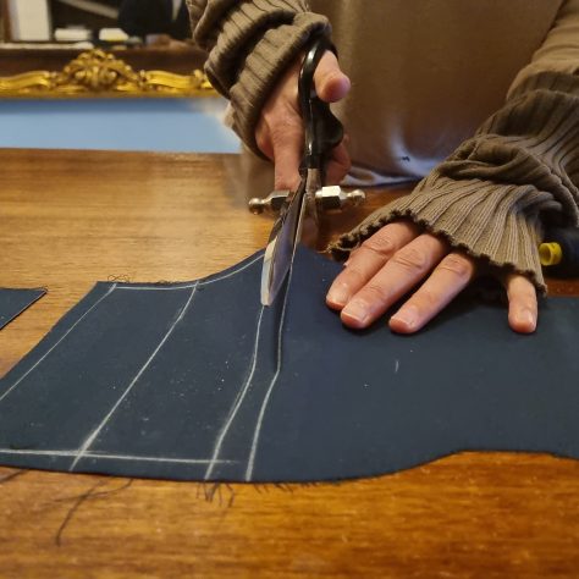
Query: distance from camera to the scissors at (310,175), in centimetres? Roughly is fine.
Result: 72 centimetres
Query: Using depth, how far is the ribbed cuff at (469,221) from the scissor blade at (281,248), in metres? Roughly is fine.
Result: 0.13 metres
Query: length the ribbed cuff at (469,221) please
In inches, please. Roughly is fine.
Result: 5 inches
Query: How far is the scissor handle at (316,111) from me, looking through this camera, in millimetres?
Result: 737 millimetres
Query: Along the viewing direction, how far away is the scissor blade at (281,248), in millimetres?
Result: 597 millimetres
